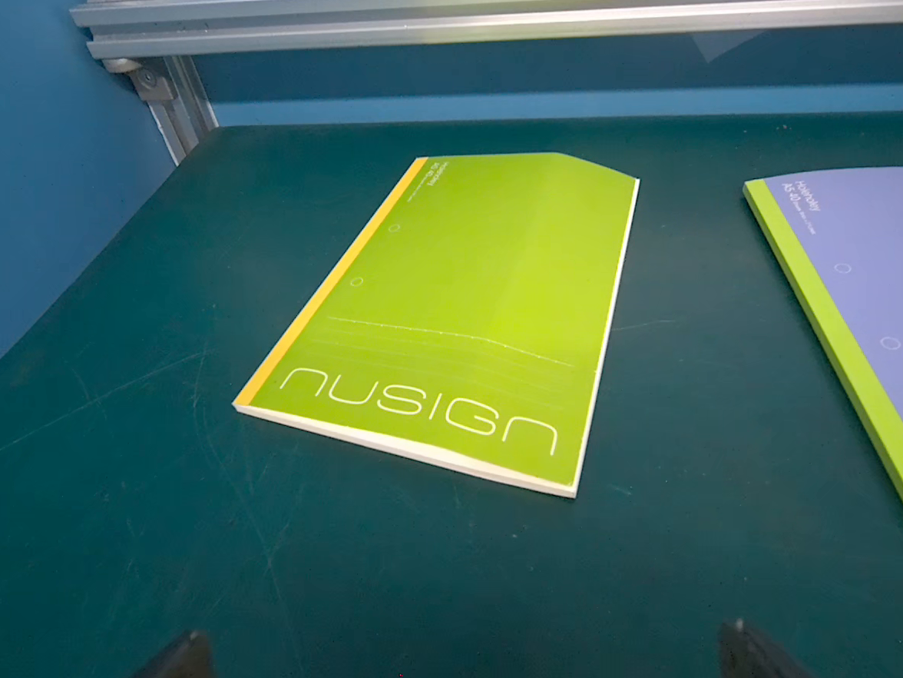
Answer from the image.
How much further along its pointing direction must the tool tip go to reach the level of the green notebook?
6.3 inches
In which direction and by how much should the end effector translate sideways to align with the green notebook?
Left by 0.5 inches
